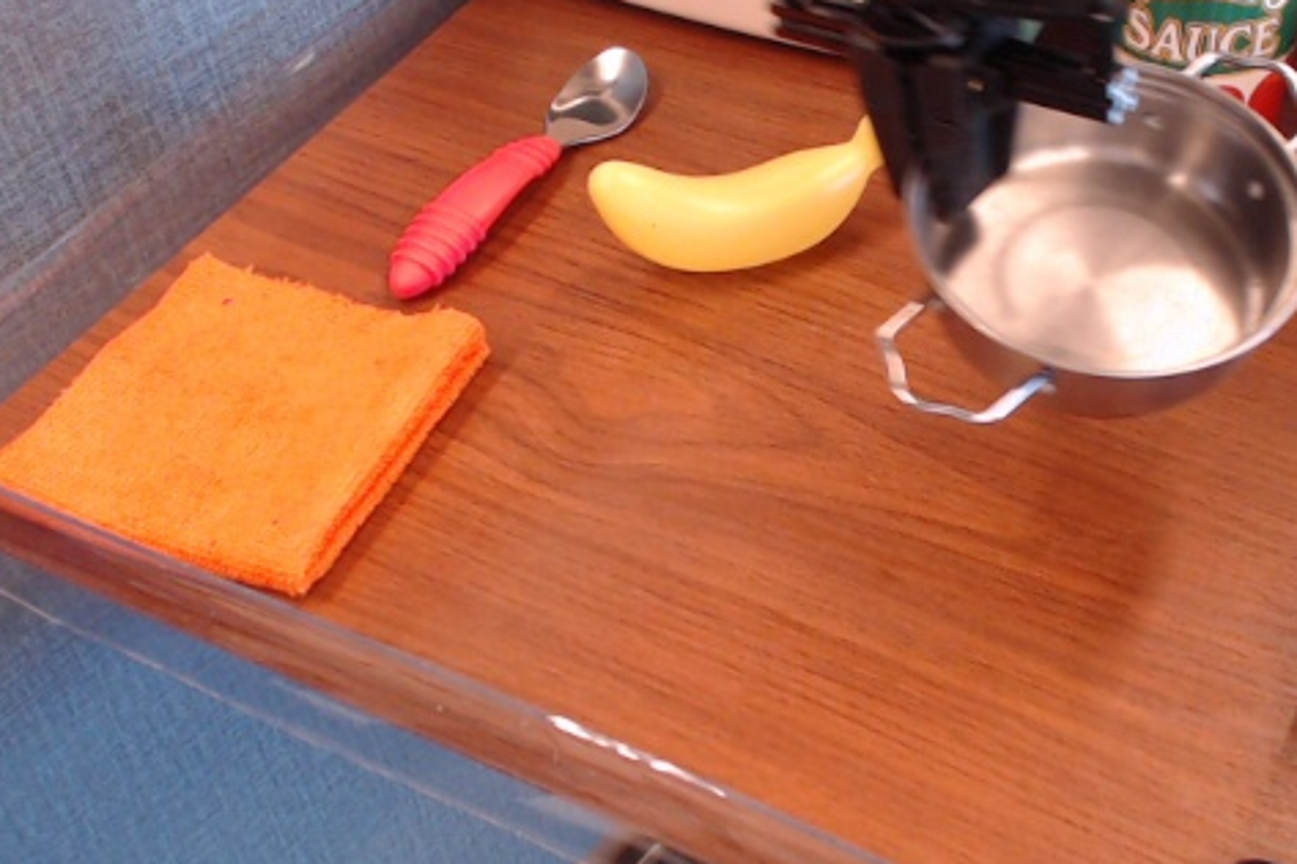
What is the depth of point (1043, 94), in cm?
39.2
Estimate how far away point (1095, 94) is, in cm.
38.2
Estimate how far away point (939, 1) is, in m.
0.385
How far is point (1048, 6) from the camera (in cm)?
37.2
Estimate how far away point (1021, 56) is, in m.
0.393
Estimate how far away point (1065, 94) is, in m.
0.388
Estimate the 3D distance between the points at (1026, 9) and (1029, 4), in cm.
0.1
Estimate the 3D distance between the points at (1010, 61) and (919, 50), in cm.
2.7
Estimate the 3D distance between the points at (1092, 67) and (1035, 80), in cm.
1.6
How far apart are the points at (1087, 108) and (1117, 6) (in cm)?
2.7
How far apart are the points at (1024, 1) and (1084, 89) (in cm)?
2.5
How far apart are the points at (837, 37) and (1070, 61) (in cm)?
6.6
